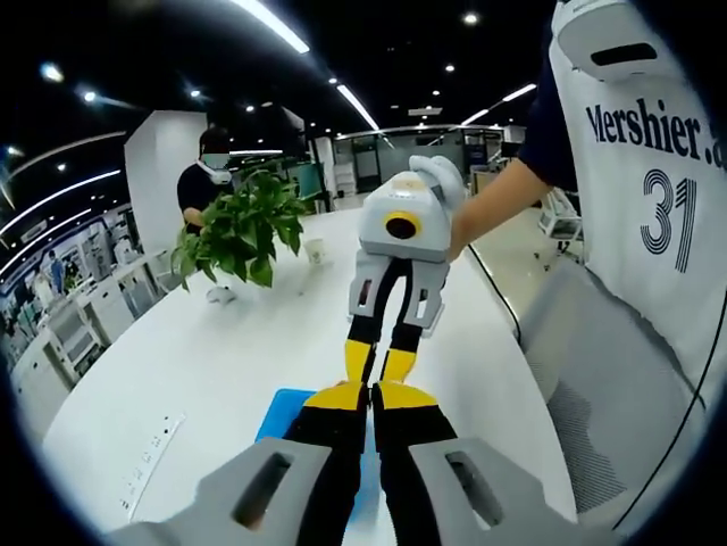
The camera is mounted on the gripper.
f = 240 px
**Question:** Tell me the distance from the viewpoint to the point at <506, 233>.
**Answer:** About 306.0 cm from the camera.

**Question:** Tell which is farther away: the point at <387, 313> or the point at <377, 304>.
**Answer:** The point at <387, 313> is farther.

**Question:** In this image, which is closer: the point at <553, 324> or the point at <382, 250>?
**Answer:** The point at <382, 250>, it seems.

**Question:** how about the point at <224, 341>, is it farther than 30 cm from the camera
**Answer:** yes

**Question:** how far is the point at <387, 313> from the point at <224, 341> in real life
**Answer:** Close to 38.3 cm.

**Question:** Checking: how far is the point at <276, 190> from my camera right now?
**Answer:** Around 56.0 cm.

